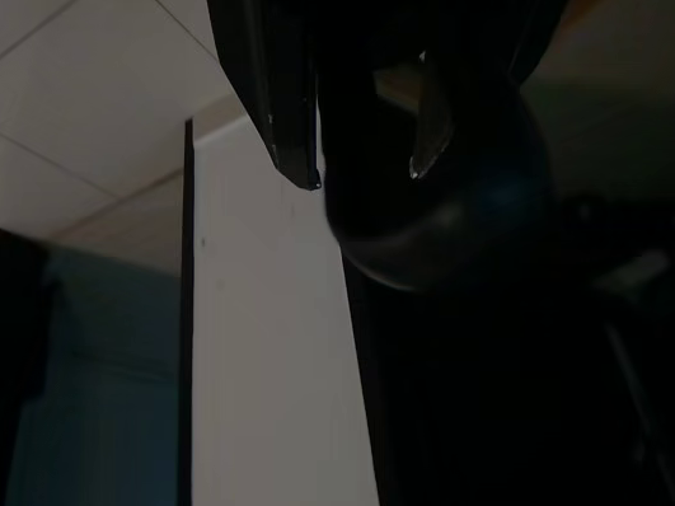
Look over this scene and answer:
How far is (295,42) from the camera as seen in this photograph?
0.067 meters

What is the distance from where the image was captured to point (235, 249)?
2.774ft

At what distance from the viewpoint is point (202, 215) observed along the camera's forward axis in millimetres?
907

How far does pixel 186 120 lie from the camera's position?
1012 millimetres

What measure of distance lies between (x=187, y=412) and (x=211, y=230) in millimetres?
312

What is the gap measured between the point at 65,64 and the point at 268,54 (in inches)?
38.53

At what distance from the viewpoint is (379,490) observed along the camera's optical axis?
57.6 cm

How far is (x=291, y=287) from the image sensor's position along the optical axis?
76.7 centimetres

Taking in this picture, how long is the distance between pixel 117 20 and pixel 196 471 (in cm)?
73.8

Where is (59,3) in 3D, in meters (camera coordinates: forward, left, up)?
(0.776, 0.454, 0.408)

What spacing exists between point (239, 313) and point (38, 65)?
22.76 inches

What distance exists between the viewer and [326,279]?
0.741m

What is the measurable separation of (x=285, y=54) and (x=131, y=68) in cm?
95.1

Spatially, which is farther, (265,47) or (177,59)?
(177,59)

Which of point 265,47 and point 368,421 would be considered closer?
point 265,47

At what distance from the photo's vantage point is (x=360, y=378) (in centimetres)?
64.8

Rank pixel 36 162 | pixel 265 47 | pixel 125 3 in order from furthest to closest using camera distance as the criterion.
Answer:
pixel 36 162, pixel 125 3, pixel 265 47

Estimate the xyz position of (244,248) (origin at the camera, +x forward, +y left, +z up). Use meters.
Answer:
(0.838, 0.157, 0.008)

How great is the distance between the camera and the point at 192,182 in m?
0.949

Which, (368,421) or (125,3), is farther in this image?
(125,3)

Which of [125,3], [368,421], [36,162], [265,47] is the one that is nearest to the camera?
[265,47]

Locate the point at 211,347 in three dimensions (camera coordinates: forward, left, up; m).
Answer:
(0.798, 0.204, -0.153)

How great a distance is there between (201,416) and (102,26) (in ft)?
2.191
